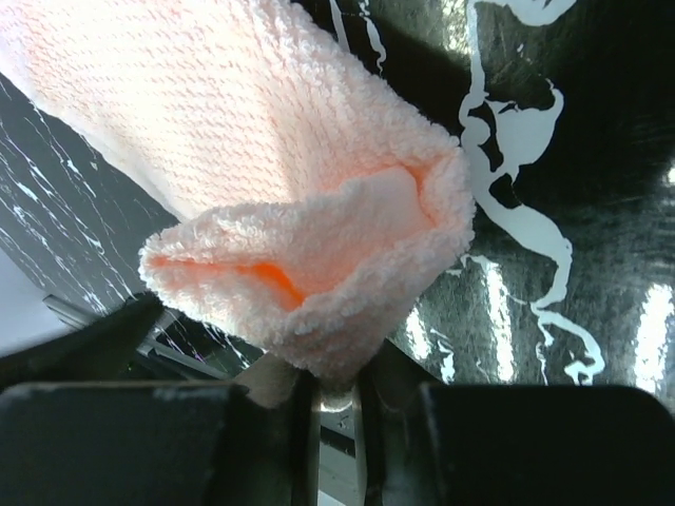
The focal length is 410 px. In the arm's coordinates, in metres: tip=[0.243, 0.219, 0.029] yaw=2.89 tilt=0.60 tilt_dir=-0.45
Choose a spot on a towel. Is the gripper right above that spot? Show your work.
Towel: pixel (320, 199)
Spot straight below the gripper: (366, 277)
Error right in the image: about 0.007 m (measured in the arm's xy plane; from this camera angle, the point appears left of the landing spot)
Error up in the image: about 0.061 m
Image right, in the arm's axes = (cos(yaw), sin(yaw)) = (cos(2.89), sin(2.89)) = (-0.969, 0.249)
Image up, in the arm's axes = (-sin(yaw), cos(yaw)) = (-0.249, -0.969)
Move = error right * image right + error up * image up = 0.007 * (-0.969, 0.249) + 0.061 * (-0.249, -0.969) = (-0.022, -0.057) m
Target = tip + move = (0.243, 0.219) + (-0.022, -0.057) = (0.221, 0.162) m
Distance to move = sqrt((-0.022)^2 + (-0.057)^2) = 0.061 m
Lined up (within 0.02 m)? 0.061 >= 0.02, so no
